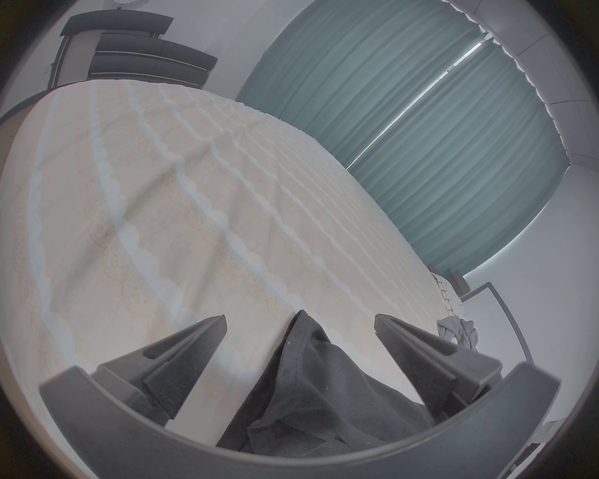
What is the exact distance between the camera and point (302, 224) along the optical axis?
0.782 ft

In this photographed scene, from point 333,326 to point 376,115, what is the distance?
5.400 feet

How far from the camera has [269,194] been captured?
227 mm

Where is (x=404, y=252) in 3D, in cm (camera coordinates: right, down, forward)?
(53.4, 6.2, 73.4)

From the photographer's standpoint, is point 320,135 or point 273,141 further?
point 320,135

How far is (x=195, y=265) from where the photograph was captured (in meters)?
0.107

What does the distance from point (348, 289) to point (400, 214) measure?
149.9cm

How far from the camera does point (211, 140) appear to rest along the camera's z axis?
21.0cm

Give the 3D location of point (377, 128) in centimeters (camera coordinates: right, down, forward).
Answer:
(69.0, -98.1, 116.0)

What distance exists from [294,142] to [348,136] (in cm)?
105.1

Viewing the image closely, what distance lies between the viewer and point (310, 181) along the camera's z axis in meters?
0.387

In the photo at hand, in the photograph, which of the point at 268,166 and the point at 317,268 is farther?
the point at 268,166

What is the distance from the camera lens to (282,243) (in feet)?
0.609

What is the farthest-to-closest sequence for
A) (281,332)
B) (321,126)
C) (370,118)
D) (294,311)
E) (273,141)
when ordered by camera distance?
(321,126)
(370,118)
(273,141)
(294,311)
(281,332)

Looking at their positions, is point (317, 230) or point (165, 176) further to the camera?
point (317, 230)

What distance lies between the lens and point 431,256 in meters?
1.402

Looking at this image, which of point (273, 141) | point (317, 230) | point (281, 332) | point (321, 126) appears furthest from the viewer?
point (321, 126)

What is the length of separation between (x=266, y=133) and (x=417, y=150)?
55.07 inches

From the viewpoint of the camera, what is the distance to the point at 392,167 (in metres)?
1.250

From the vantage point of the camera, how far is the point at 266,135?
0.402m

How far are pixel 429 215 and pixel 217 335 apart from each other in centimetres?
175.8

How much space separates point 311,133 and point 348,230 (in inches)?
57.66

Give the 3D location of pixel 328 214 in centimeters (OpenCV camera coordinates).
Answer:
(6.1, -5.4, 33.2)
